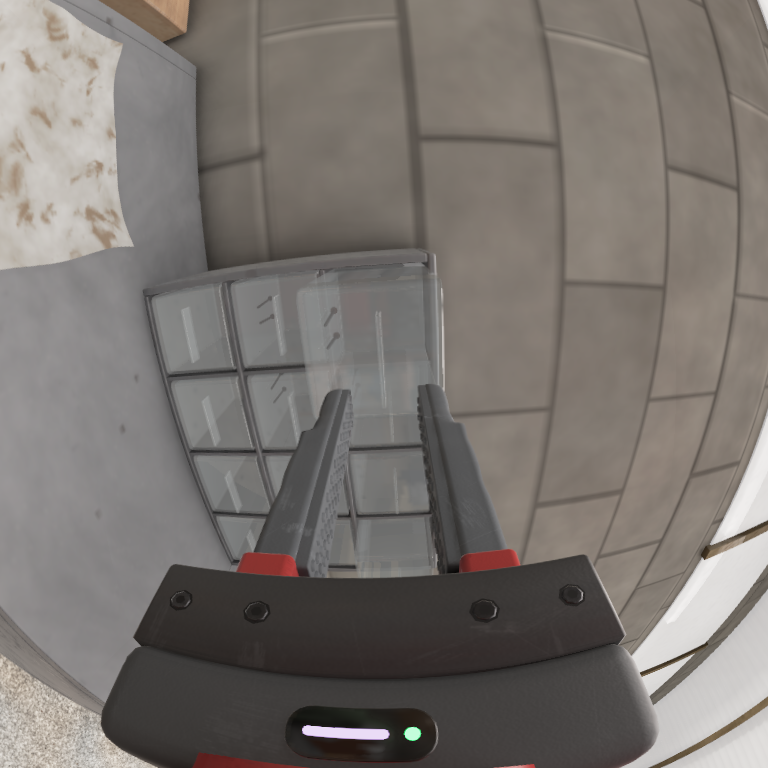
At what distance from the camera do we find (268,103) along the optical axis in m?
0.385

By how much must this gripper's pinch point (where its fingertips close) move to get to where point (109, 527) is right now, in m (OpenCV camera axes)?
(-0.245, 0.119, 0.082)

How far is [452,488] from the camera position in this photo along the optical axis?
0.311ft

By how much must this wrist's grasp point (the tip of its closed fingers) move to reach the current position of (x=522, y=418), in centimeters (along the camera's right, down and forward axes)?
(21.8, 4.5, 38.9)

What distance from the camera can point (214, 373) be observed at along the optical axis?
1.190ft

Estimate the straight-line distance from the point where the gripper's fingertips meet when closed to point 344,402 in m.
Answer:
0.023

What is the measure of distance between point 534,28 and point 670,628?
70.13 inches

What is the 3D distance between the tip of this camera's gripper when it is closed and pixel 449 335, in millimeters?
361

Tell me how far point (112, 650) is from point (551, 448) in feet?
2.147

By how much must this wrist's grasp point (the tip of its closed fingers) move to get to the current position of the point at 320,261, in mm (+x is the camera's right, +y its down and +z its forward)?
(-57, -118, 148)

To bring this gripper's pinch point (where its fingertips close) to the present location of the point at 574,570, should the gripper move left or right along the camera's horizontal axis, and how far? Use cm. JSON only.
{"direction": "right", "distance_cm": 3.3}

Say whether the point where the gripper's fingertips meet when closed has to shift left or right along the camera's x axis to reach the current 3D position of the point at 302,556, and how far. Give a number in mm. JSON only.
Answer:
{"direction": "left", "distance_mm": 19}

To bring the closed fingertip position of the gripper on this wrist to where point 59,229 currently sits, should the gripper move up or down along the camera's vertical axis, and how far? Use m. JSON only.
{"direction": "up", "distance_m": 0.132}

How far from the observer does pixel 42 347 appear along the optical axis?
0.636ft

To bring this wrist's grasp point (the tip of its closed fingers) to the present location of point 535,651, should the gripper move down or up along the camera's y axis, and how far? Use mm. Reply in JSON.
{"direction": "down", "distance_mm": 30}

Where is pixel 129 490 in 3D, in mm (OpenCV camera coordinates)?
(-244, 102, 289)

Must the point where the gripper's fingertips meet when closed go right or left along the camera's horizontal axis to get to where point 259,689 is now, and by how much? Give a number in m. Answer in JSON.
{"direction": "left", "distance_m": 0.018}

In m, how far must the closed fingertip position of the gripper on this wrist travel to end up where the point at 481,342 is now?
0.376

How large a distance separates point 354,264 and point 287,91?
311 millimetres

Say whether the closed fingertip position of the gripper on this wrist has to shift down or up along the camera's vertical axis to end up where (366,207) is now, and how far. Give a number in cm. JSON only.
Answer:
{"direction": "up", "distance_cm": 23.7}
